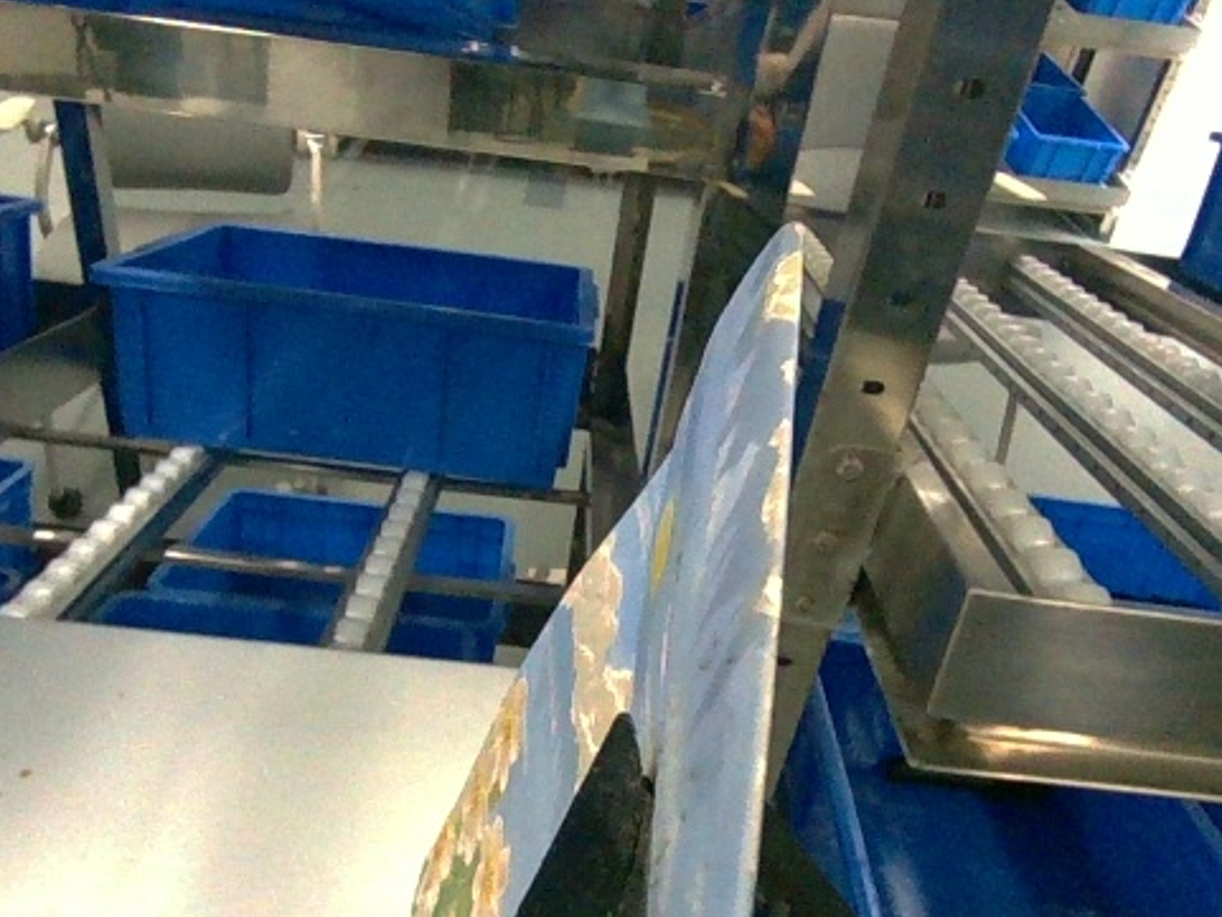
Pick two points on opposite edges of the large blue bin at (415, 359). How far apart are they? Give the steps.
Actual size: about 44.5 cm
Edge pixels: (116, 321), (582, 381)
Size in the image = sqrt((582 - 116)^2 + (381 - 321)^2) = 470 px
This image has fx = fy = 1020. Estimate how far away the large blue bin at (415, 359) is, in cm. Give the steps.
Distance = focal length * actual size / size in the image = 1020 * 44.5 / 470 = 96.6 cm
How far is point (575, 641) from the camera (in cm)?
15.2
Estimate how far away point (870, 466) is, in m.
0.546
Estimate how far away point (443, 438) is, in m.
0.996
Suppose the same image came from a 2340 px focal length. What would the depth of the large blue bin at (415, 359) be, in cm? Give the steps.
Distance = focal length * actual size / size in the image = 2340 * 44.5 / 470 = 221.6 cm
